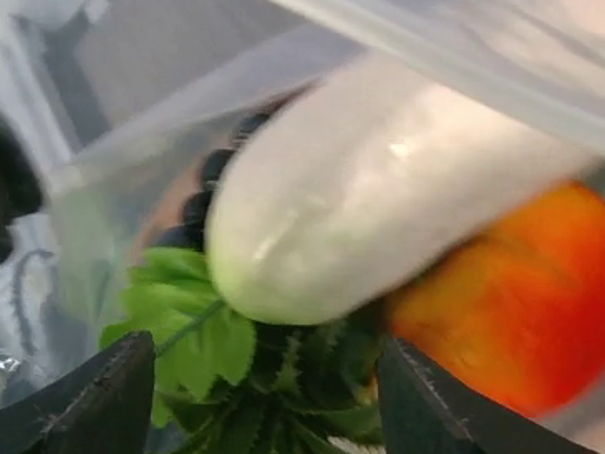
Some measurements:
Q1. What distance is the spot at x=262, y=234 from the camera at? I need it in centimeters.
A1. 16.4 cm

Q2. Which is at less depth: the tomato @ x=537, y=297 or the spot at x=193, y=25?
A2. The tomato @ x=537, y=297

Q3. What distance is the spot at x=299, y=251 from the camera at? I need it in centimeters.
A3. 16.3 cm

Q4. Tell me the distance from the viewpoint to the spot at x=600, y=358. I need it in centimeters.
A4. 17.5 cm

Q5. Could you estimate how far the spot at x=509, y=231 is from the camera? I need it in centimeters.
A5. 17.7 cm

